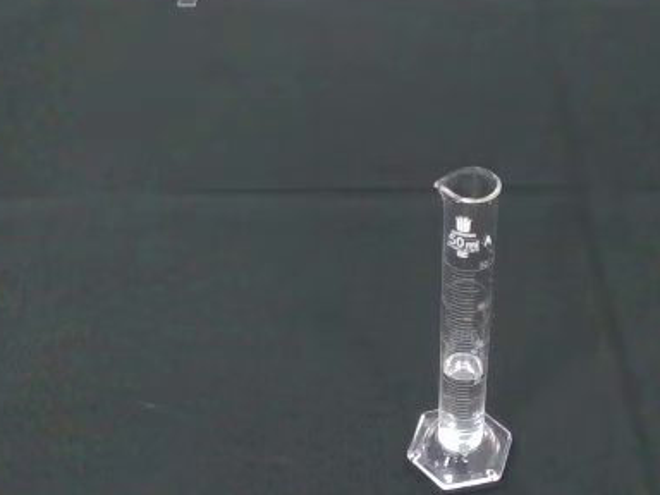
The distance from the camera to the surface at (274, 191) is eighty centimetres.
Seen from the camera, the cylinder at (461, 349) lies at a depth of fifty-four centimetres.
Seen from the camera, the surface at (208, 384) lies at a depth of sixty-six centimetres.
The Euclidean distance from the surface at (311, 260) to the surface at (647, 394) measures twenty-five centimetres.
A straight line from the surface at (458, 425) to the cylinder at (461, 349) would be six centimetres long.
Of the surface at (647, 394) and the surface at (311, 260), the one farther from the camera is the surface at (311, 260).
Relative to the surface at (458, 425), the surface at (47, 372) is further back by ten centimetres.
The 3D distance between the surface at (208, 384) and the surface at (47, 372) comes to ten centimetres.
